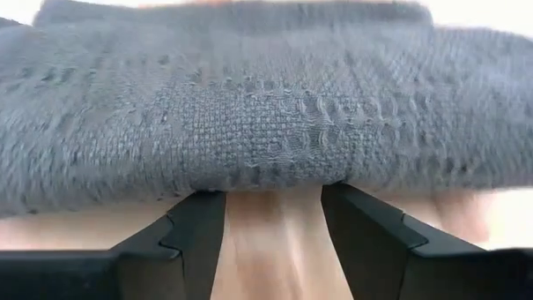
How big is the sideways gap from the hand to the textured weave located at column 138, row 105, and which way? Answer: Roughly 0.046 metres to the left.
